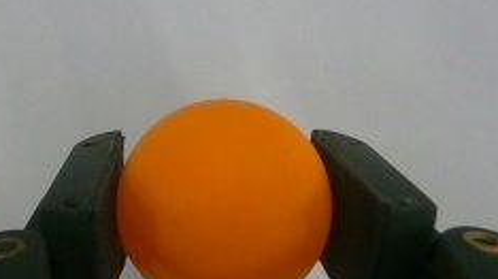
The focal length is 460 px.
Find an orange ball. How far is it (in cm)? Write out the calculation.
Pixel: (224, 201)
Edge pixels: (118, 206), (330, 206)
Size in the image = 330 - 118 = 212 px
Real size ≈ 4.1 cm
Depth = focal length · real size / size in the image = 460 · 4.1 / 212 = 8.9 cm
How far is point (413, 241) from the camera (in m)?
0.075
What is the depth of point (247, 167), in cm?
8.4
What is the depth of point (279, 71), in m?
0.179
